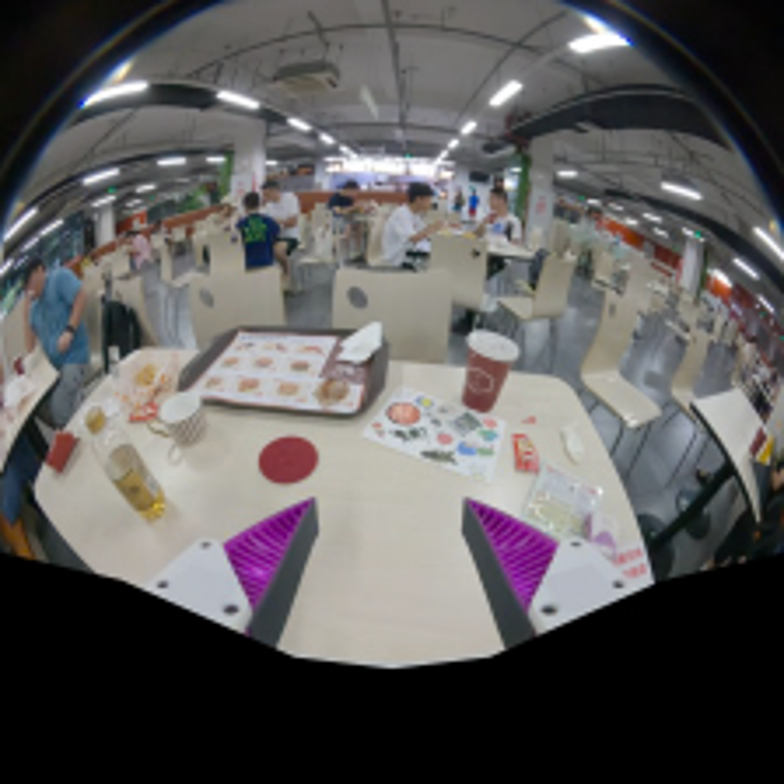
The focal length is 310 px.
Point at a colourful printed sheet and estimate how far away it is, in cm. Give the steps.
Pixel: (439, 432)
Edge pixels: (384, 411), (499, 453)
Apparent size = √((499 - 384)² + (453 - 411)²) = 122 px
Real size ≈ 20.3 cm
Distance = focal length · real size / apparent size = 310 · 20.3 / 122 = 51.6 cm
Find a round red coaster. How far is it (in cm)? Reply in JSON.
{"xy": [288, 460], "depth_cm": 42.0}
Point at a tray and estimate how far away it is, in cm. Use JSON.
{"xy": [281, 365], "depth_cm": 59.5}
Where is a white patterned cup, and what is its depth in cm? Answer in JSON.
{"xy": [183, 414], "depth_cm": 39.1}
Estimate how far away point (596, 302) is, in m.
4.106
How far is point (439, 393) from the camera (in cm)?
57.1
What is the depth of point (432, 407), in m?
0.537
